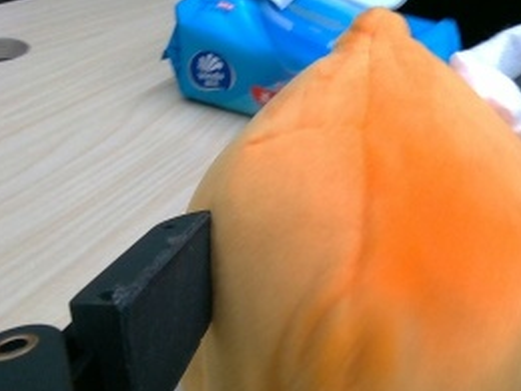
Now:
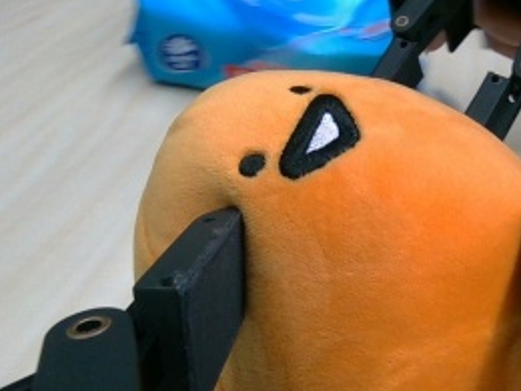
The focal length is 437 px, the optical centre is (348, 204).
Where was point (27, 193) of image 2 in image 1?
[25, 187]
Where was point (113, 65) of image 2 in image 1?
[152, 79]
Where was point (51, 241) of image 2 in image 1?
[28, 237]
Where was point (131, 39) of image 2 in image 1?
[165, 53]
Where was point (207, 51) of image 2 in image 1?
[235, 70]
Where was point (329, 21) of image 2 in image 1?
hidden
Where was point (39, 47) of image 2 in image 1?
[90, 57]
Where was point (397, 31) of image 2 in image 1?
moved
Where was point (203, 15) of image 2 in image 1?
[236, 34]
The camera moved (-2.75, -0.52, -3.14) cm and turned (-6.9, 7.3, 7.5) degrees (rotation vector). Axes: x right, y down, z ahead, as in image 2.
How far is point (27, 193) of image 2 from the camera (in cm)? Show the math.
Same point in image 1: (25, 187)
Lens distortion: small
With the camera's turn undone = (25, 187) rotated by (6.9, -7.3, -7.5) degrees = (-76, 181)
Parallax in x = -76 − 27 = -103 px
Pixels from centre = -76 − 348 = -424 px
Depth = (focal length × move right − pixels from centre × move ahead) / parallax = (437 × (-2.75) − (-424) × (-3.14)) / (-103) = (-1201.75 − 1331.36) / (-103) = -2533.11 / (-103) = 24.6 cm
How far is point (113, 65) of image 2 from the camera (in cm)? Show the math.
Same point in image 1: (152, 79)
Lens distortion: small
With the camera's turn undone = (152, 79) rotated by (6.9, -7.3, -7.5) degrees = (50, 42)
Parallax in x = 50 − 113 = -63 px
Pixels from centre = 50 − 348 = -298 px
Depth = (focal length × move right − pixels from centre × move ahead) / parallax = (437 × (-2.75) − (-298) × (-3.14)) / (-63) = (-1201.75 − 935.72) / (-63) = -2137.47 / (-63) = 33.9 cm
